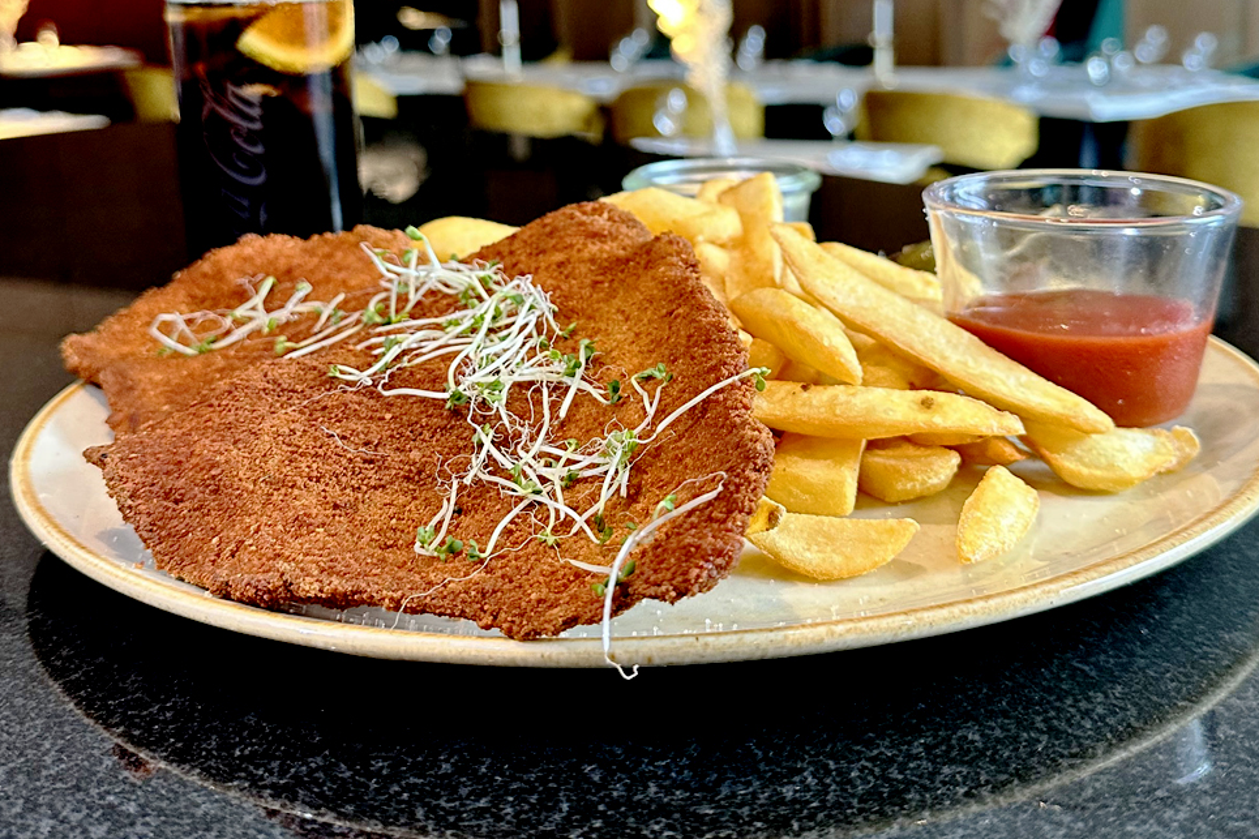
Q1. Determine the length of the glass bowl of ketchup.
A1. 4 inches

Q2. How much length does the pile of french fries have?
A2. 8 inches

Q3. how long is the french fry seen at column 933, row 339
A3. 4 inches

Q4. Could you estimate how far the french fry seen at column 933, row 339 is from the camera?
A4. 23 inches

